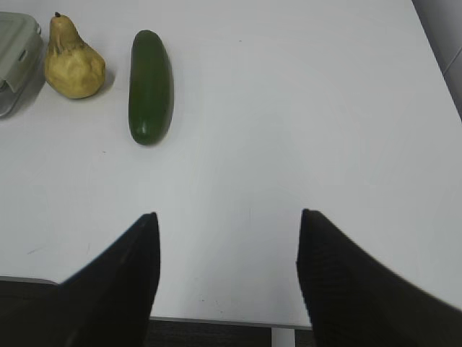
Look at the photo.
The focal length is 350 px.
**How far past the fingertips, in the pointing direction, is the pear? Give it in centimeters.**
30.8

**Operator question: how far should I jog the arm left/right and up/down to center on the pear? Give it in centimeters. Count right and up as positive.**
(-16.6, +1.0)

